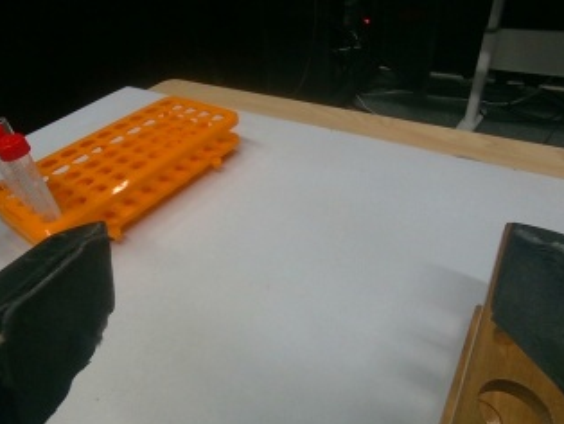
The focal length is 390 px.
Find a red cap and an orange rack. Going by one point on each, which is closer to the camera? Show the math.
Red cap: pixel (11, 146), depth: about 26.7 cm
Orange rack: pixel (112, 175), depth: about 36.3 cm
Compare the depths: 26.7 < 36.3
Closer: red cap
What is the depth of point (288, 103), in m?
0.595
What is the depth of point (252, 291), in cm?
29.6
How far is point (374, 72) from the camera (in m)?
2.110
